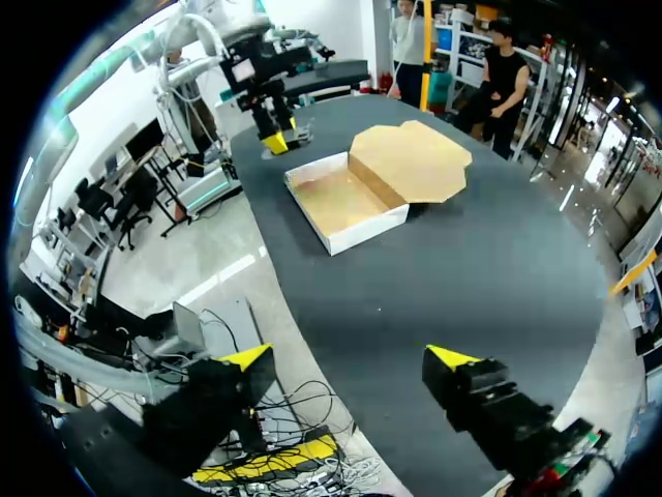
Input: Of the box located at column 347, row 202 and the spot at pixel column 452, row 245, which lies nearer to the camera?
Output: The spot at pixel column 452, row 245
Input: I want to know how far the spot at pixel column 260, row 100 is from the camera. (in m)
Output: 0.197m
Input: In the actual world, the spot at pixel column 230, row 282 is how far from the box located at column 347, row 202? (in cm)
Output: 110.2cm
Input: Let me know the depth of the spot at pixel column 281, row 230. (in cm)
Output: 36.8cm
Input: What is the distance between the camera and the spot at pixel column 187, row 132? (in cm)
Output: 116.9cm
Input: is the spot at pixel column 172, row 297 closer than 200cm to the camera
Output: Yes
